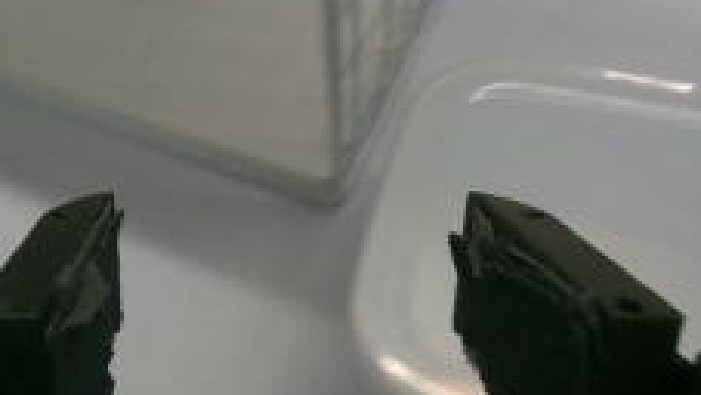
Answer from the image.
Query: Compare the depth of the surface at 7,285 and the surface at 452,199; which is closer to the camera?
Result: The surface at 7,285, by the look of it.
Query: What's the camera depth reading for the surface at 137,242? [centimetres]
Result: I'd estimate 25.7 cm.
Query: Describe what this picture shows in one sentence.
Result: A blurry close-up shows two dark gripper fingers over a pale surface, with a shiny white dish or tray on the right and a pale box-like object with a wire-grid side at the top left.
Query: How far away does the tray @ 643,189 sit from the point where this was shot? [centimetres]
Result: Approximately 26.7 cm.
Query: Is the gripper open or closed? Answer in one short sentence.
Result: The gripper is open.
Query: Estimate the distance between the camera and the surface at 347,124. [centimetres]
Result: It's about 26.7 cm away.
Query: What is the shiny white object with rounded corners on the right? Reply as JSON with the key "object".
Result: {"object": "dish or tray"}
